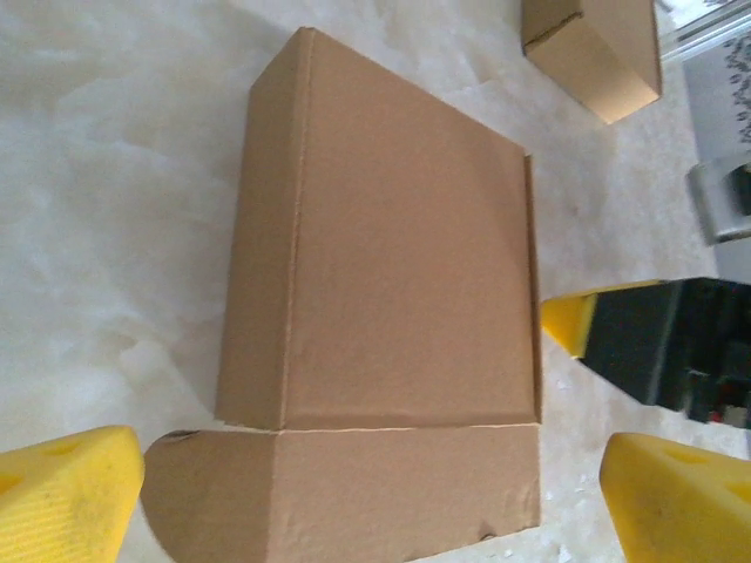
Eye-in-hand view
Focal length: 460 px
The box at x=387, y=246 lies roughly 104 millimetres from the fingertips.
